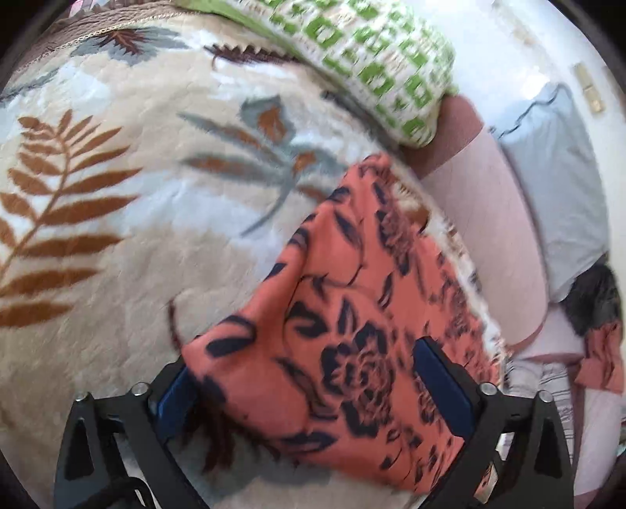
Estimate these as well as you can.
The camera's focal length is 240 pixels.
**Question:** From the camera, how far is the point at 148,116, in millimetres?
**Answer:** 113

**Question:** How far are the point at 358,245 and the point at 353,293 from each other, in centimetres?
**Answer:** 3.2

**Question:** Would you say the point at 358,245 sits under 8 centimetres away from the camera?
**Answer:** No.

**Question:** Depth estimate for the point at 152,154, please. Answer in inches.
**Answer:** 4.4

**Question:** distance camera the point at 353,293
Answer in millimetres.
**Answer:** 144

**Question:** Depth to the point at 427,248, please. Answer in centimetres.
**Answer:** 26.0

